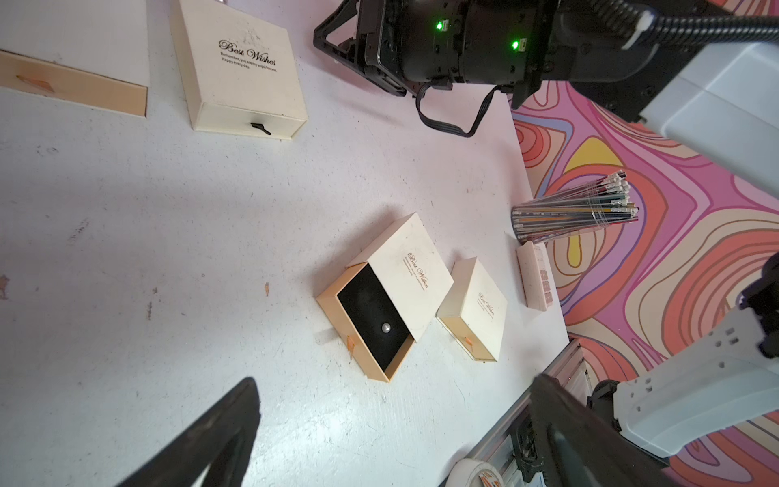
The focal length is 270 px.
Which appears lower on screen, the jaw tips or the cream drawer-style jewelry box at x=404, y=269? the jaw tips
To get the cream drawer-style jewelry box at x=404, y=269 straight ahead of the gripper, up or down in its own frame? down
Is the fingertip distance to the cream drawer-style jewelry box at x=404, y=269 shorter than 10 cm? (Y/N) N
